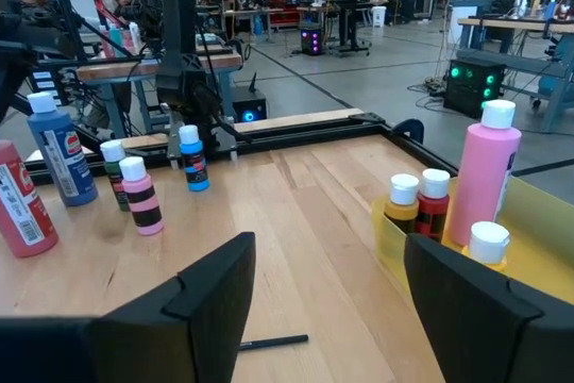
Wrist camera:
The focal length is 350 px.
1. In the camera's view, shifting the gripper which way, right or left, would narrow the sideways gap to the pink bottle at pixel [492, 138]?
right
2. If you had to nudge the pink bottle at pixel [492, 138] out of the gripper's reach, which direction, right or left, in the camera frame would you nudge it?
right
